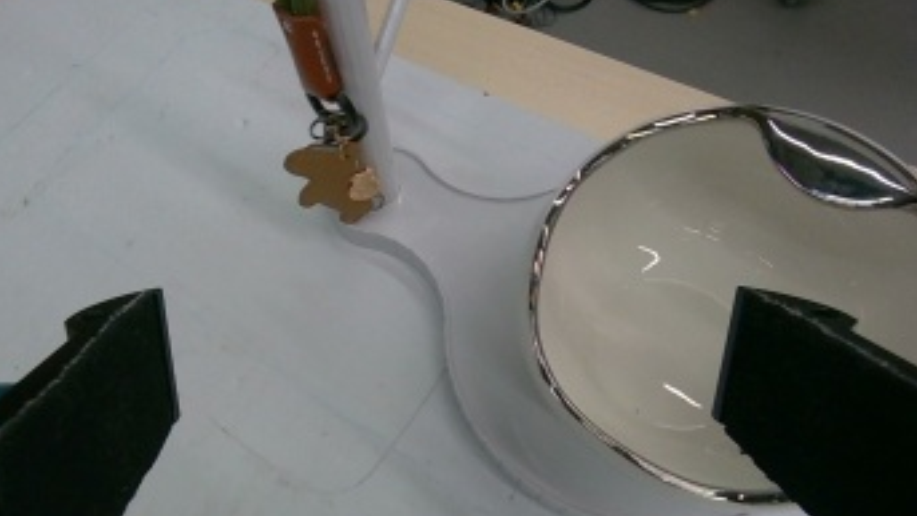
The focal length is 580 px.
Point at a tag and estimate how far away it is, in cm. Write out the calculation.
Pixel: (340, 188)
Opposite edges: (300, 196), (369, 168)
Apparent span = √((369 − 300)² + (196 − 168)²) = 74 px
Physical span ≈ 3.7 cm
Distance = focal length × physical span ÷ apparent span = 580 × 3.7 ÷ 74 = 29.0 cm
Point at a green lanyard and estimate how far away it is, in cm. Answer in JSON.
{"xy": [292, 1], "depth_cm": 19.8}
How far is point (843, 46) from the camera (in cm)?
113.6
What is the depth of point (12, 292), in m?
0.328
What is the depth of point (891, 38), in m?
1.129
